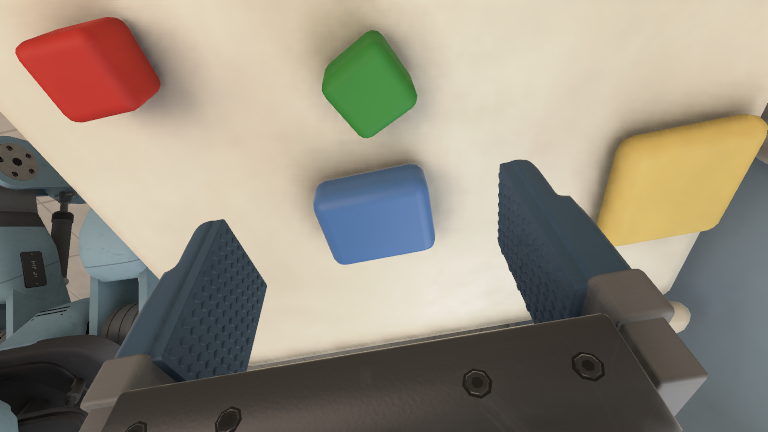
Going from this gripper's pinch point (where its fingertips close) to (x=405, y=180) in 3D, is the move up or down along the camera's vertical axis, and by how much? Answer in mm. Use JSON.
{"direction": "up", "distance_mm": 40}

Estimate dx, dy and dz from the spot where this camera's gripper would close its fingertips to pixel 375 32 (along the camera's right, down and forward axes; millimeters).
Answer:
(-1, -151, 148)

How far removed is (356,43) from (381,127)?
0.07 meters

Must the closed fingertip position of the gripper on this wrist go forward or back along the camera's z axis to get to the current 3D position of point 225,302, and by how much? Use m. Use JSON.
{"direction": "back", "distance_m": 0.018}

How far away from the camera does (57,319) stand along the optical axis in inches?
28.84

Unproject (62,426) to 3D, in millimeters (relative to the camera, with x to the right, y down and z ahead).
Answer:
(-508, 333, 557)

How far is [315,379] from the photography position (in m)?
0.06

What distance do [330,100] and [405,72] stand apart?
0.07 meters

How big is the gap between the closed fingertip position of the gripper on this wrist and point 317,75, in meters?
0.23

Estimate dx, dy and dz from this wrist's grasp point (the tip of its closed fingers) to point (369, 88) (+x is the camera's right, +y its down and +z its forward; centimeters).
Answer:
(-0.6, -10.2, 13.6)

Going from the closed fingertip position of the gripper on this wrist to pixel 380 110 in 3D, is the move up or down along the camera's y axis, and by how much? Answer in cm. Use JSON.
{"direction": "up", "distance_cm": 8.9}

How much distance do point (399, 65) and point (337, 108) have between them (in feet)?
0.19

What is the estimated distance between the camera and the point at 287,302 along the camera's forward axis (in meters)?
0.51

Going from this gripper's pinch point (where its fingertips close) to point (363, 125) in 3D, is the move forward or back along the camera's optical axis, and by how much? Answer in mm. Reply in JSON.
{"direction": "forward", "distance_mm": 155}

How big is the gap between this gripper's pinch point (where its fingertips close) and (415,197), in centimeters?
21.7

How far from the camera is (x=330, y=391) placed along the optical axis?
0.06m

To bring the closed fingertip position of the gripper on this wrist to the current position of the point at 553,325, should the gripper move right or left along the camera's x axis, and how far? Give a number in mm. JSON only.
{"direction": "right", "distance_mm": 36}

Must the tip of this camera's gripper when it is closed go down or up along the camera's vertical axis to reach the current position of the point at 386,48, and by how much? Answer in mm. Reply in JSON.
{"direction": "up", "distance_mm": 129}

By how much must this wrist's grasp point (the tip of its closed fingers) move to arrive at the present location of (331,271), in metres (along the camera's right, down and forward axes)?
(-0.066, 0.070, 0.347)

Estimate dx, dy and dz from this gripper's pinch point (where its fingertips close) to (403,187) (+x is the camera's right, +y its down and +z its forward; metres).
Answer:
(0.024, -0.033, 0.211)
